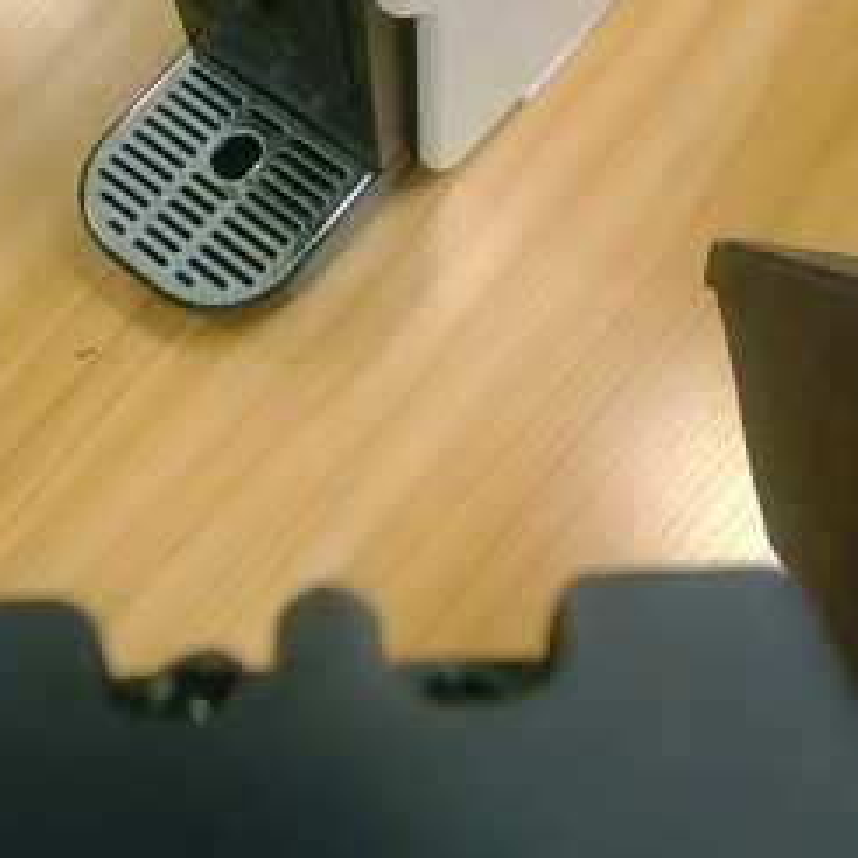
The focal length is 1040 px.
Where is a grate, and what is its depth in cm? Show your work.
Pixel: (215, 187)
Opposite edges: (150, 282), (276, 106)
Span in pixels = sqrt((276 - 150)^2 + (282 - 106)^2) = 216 px
Physical span ≈ 7.4 cm
Depth = focal length * physical span / span in pixels = 1040 * 7.4 / 216 = 35.6 cm
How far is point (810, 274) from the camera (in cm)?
10.2
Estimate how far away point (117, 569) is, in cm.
33.3
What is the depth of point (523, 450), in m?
0.332
